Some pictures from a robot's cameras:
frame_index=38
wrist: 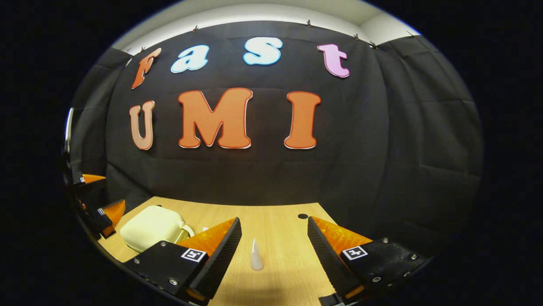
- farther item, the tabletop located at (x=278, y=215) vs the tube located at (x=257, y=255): the tabletop
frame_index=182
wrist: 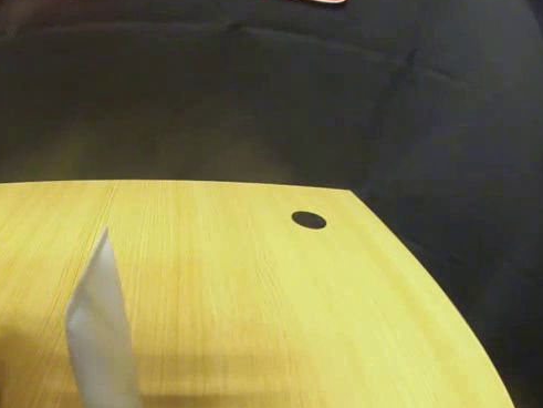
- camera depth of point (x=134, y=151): 56.4 cm
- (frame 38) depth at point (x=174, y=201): 71.9 cm
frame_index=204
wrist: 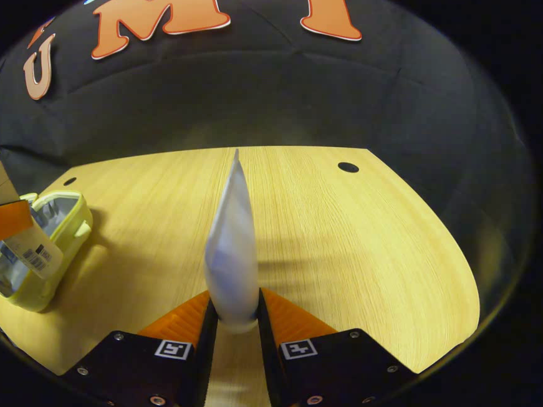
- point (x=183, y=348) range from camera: 5.8 cm
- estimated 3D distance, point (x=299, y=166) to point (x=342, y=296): 34.3 cm
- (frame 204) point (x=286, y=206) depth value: 35.3 cm
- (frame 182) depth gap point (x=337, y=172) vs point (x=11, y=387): 50.2 cm
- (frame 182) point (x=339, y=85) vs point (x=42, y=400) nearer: point (x=42, y=400)
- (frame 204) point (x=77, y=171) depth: 47.6 cm
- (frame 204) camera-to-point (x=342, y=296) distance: 21.3 cm
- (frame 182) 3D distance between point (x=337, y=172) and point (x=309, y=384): 49.1 cm
